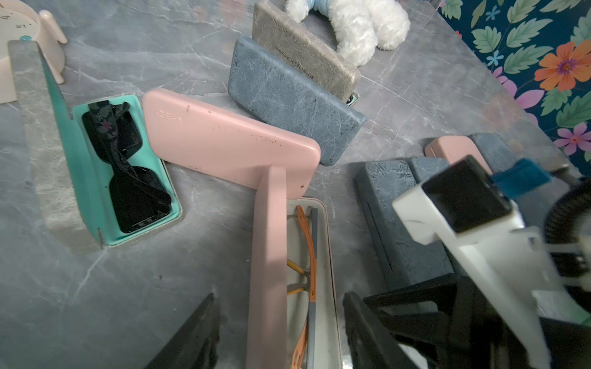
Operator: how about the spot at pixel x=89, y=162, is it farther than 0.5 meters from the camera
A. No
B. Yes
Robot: A. No
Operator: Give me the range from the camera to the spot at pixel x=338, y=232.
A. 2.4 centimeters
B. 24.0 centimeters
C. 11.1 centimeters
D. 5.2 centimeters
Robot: B. 24.0 centimeters
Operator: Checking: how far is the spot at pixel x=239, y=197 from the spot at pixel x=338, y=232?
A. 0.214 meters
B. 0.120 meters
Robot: B. 0.120 meters
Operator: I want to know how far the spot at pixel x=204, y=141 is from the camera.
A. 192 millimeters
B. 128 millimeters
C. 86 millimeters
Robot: A. 192 millimeters
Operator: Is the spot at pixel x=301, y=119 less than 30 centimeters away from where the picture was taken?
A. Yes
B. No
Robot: A. Yes
